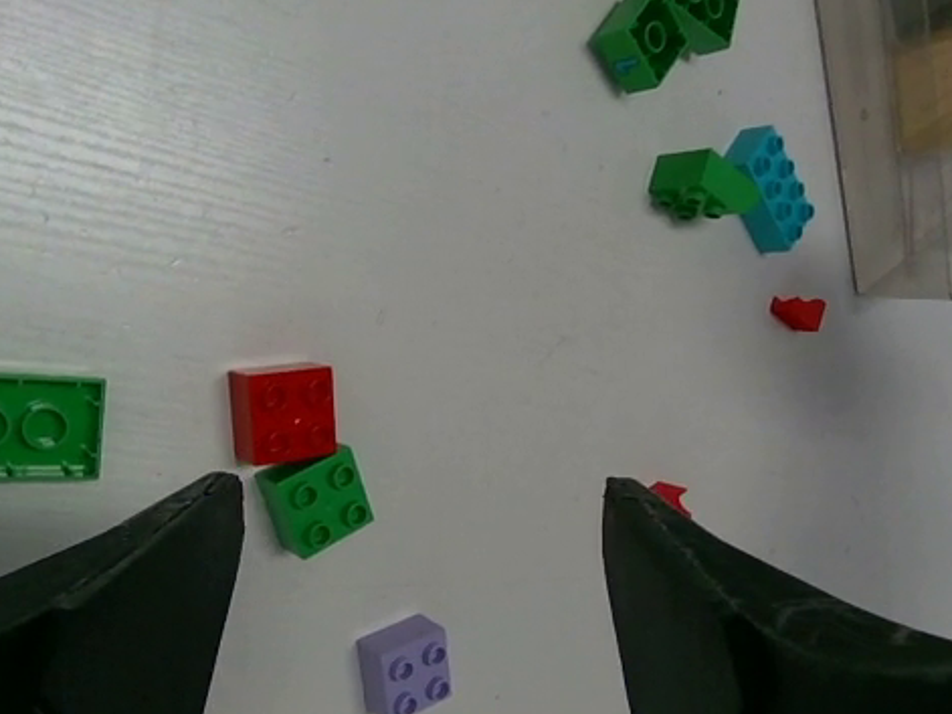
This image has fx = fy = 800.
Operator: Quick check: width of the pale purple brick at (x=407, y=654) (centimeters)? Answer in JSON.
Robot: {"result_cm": 3.6}
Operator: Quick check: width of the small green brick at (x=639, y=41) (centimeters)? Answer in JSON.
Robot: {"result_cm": 4.0}
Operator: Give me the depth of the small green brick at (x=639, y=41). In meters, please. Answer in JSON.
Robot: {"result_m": 0.351}
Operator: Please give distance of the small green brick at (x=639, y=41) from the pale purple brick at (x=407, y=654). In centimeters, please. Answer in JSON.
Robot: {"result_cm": 28.2}
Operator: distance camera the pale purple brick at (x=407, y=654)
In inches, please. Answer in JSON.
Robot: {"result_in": 12.5}
